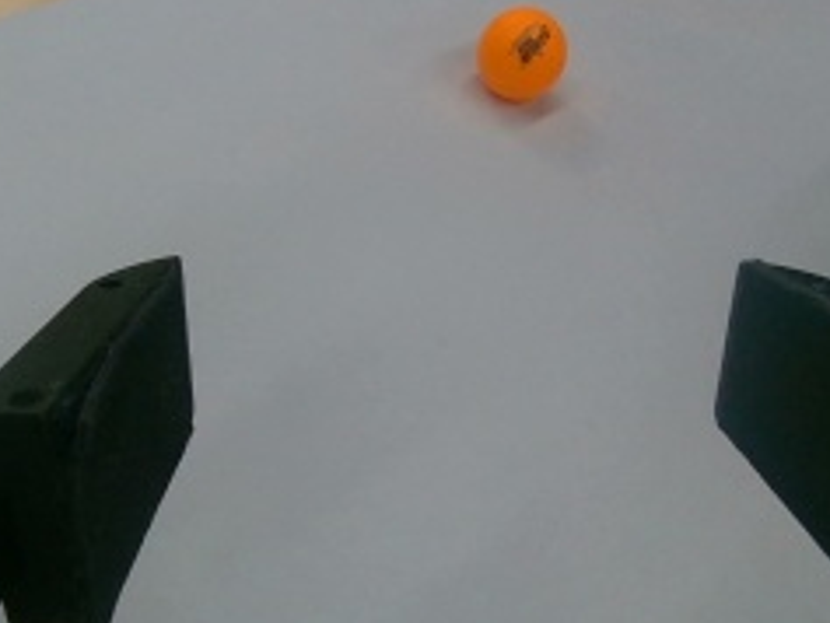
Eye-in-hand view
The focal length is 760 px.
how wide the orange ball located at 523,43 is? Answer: Roughly 4 cm.
